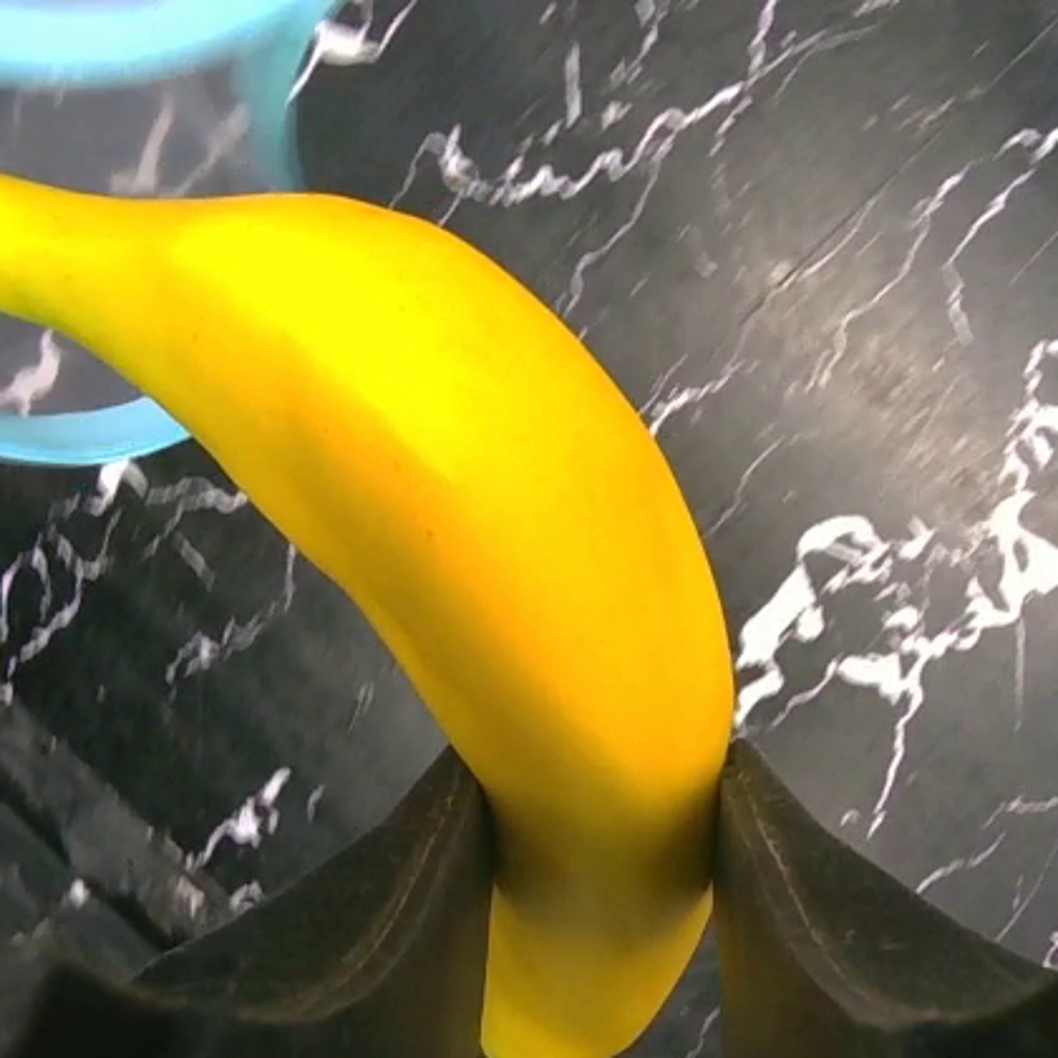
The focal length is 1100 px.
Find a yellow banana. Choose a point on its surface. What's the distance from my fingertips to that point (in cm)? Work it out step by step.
Where the fingertips would meet: at (605, 756), depth ~ 14.9 cm
Yellow banana: at (432, 482), depth ~ 10.3 cm
Forward = object depth - fingertip depth = 10.3 - 14.9 = -4.6 cm
Right of the fingertips ~ -1.6 cm
Down from the fingertips ~ -3.2 cm
Distance = sqrt(forward**2 + right**2 + down**2) = sqrt((-4.6)**2 + (-1.6)**2 + (-3.2)**2) = 5.8 cm
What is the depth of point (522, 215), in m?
0.29
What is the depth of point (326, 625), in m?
0.31
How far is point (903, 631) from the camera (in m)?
0.30
